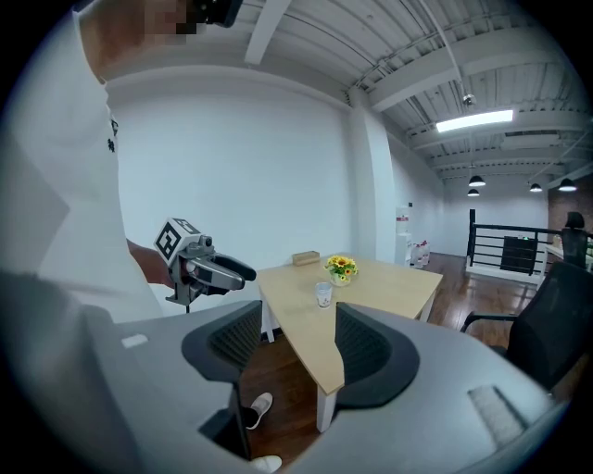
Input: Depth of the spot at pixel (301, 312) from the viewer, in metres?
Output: 0.559 m.
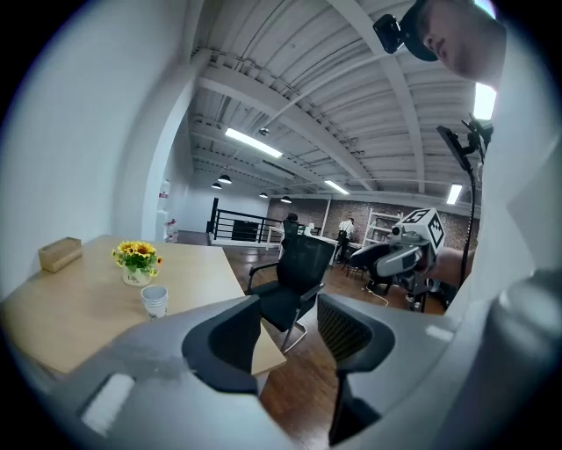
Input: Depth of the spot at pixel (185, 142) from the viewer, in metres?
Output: 2.495 m.
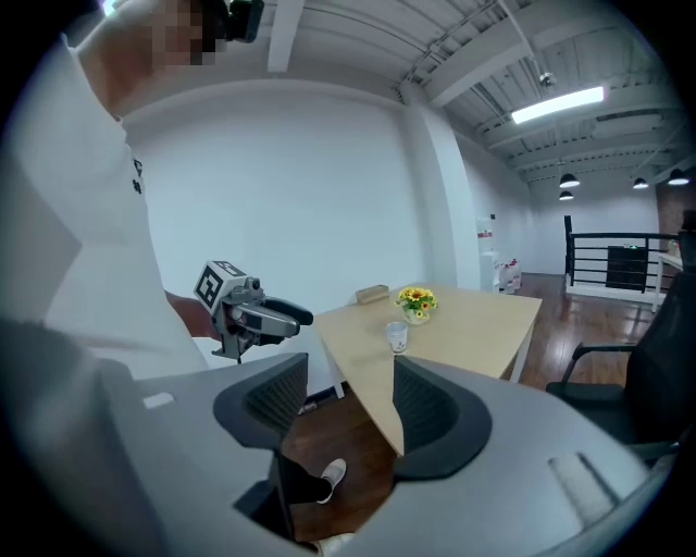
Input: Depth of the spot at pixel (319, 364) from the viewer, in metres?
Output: 1.131 m.
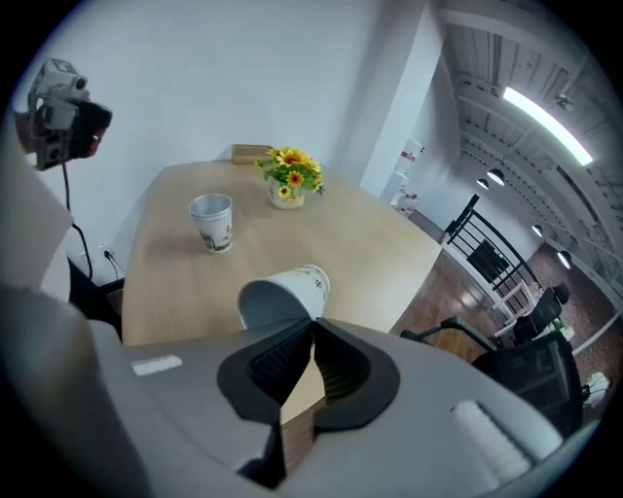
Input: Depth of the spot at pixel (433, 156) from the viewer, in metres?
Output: 2.218 m.
